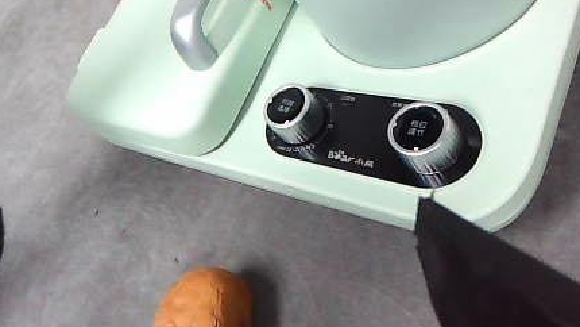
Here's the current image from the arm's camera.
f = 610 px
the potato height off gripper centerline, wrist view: down 7.7 in
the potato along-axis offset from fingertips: 7.1 in
